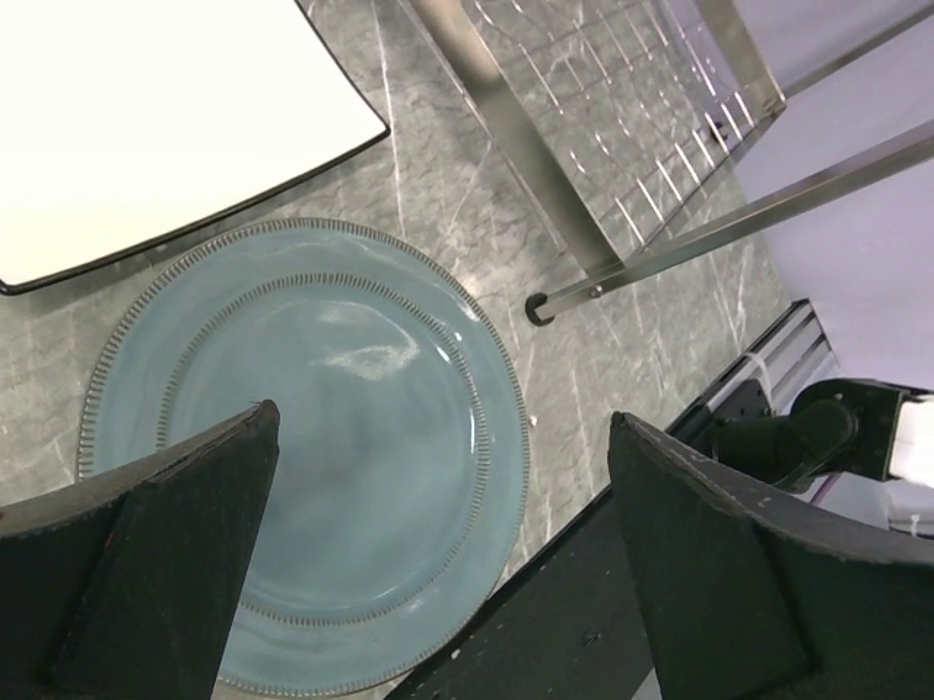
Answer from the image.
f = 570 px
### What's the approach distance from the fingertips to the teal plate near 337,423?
roughly 73 mm

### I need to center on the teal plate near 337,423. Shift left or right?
left

